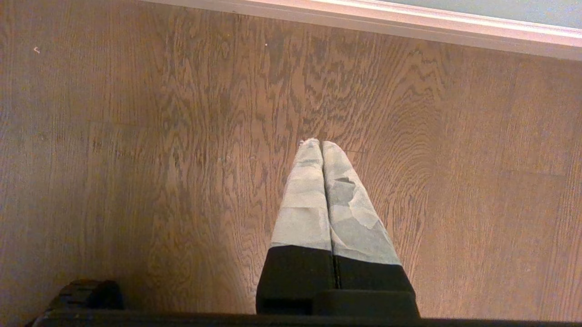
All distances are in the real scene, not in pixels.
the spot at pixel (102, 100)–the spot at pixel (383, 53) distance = 0.502 m
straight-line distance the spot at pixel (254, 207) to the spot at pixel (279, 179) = 0.068 m
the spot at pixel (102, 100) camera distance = 0.514 m
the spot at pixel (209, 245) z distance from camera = 0.542 m
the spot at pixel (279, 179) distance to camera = 0.533 m
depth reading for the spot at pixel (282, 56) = 0.513 m
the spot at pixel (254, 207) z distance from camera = 0.537 m
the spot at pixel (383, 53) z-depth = 0.515 m
